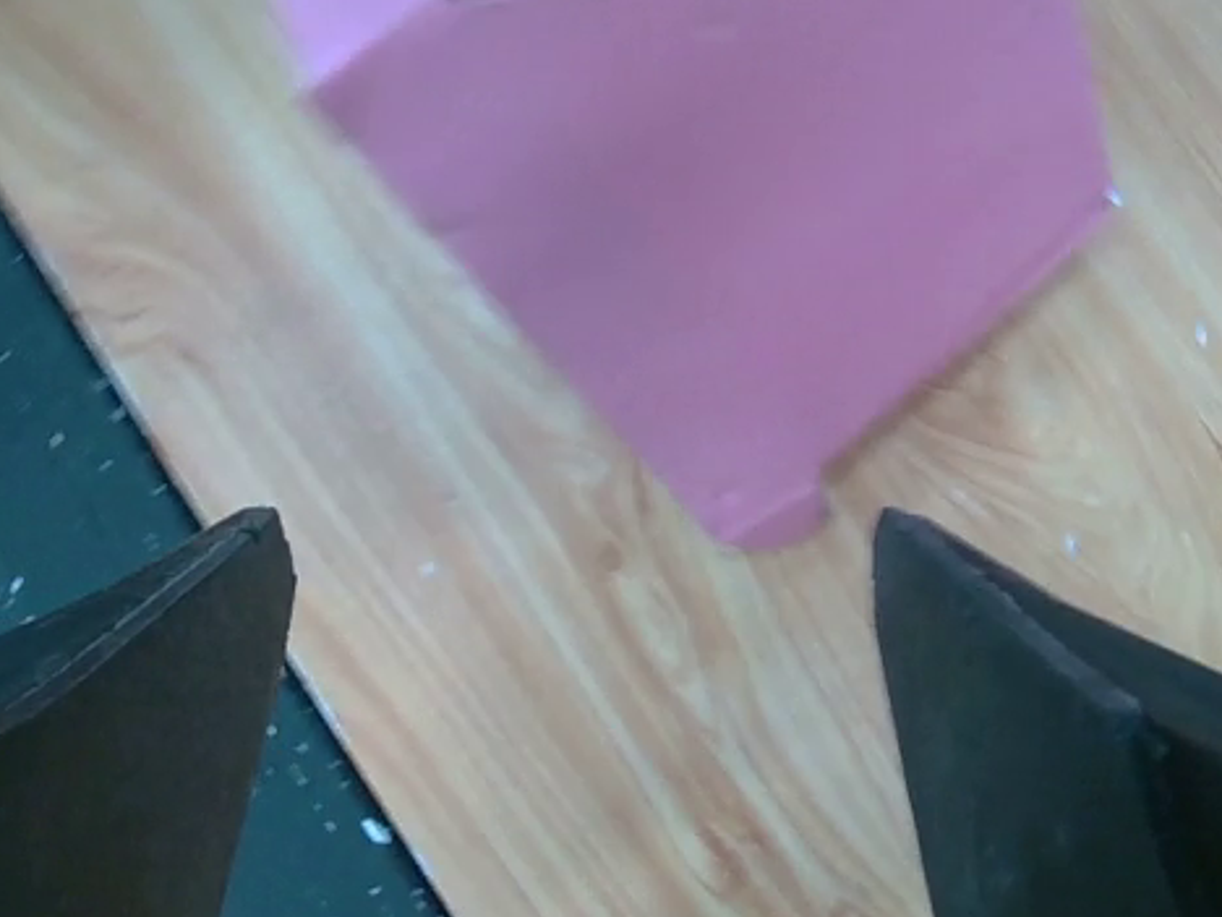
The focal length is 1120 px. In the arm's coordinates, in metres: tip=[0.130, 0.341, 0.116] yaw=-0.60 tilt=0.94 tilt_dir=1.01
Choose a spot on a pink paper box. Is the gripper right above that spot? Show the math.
Pink paper box: at (708, 90)
Where the gripper would land: (580, 518)
Gap right in the picture ≈ 0.024 m
Gap up in the picture ≈ 0.064 m
Picture right, in the arm's axes = (cos(yaw), sin(yaw)) = (cos(-0.60), sin(-0.60)) = (0.825, -0.565)
Picture up, in the arm's axes = (-sin(yaw), cos(yaw)) = (0.565, 0.825)
Move = gap right × picture right + gap up × picture up = 0.024 × (0.825, -0.565) + 0.064 × (0.565, 0.825) = (0.056, 0.039) m
Goal = tip + move = (0.130, 0.341) + (0.056, 0.039) = (0.186, 0.380) m
Length of the move = √(0.056² + 0.039²) = 0.068 m
Lined up (within 0.02 m)? 0.068 ≥ 0.02, so no
